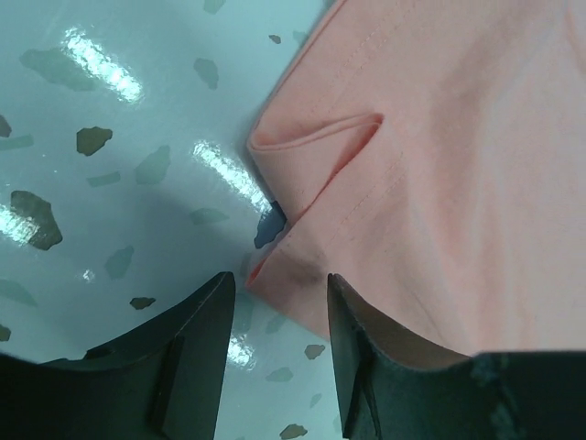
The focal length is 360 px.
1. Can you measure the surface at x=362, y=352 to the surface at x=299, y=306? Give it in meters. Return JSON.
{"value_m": 0.095}
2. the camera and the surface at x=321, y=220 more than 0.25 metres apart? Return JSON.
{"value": false}
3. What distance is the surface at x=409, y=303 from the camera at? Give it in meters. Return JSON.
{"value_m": 0.191}
